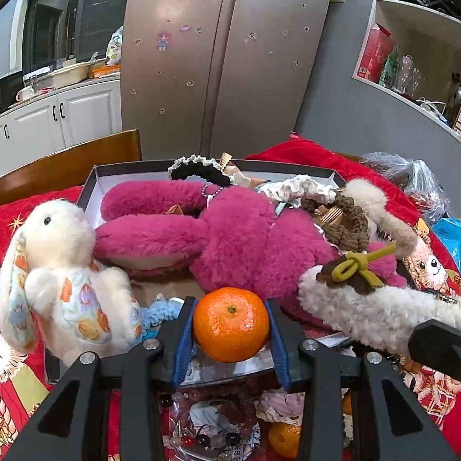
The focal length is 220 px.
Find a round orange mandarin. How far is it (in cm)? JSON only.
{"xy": [230, 327], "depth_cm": 8.8}
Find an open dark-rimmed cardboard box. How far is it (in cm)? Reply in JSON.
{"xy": [87, 193], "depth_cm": 18.1}
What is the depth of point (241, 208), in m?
0.140
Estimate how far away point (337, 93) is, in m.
0.759
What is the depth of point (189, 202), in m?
0.157
